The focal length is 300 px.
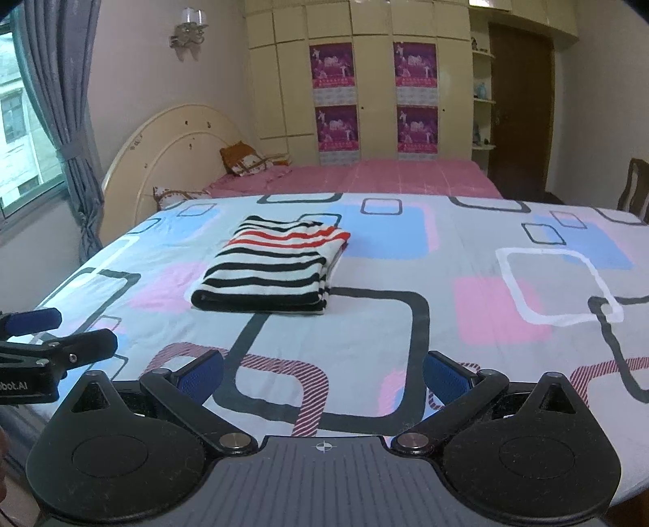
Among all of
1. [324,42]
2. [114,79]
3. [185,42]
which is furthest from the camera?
[324,42]

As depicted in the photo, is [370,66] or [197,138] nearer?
[197,138]

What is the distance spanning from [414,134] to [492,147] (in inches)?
36.64

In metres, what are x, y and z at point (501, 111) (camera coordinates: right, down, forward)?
(1.950, -1.834, 2.492)

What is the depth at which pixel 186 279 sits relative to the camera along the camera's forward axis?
549mm

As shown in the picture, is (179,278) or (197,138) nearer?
(179,278)

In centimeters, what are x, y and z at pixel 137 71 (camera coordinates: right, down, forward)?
(-102.5, -115.8, 114.5)

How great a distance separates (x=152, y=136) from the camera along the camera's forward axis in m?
1.324

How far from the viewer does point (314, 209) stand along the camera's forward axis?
796 mm

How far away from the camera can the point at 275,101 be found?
8.237 feet

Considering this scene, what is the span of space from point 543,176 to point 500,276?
138.99 inches

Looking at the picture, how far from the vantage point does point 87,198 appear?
38.05 inches

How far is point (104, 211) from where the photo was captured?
3.587 ft

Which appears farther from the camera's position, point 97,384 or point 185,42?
point 185,42

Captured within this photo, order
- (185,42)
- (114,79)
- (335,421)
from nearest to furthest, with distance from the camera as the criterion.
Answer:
(335,421) → (114,79) → (185,42)

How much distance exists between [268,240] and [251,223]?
112mm

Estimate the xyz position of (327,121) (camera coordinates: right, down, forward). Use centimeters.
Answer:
(4.8, -148.3, 257.4)

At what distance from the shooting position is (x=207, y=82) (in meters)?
1.773

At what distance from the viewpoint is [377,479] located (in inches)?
1.81

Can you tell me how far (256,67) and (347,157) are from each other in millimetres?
1278

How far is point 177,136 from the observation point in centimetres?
153.5

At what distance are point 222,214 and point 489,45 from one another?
10.790 ft

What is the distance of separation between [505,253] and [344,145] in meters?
2.465
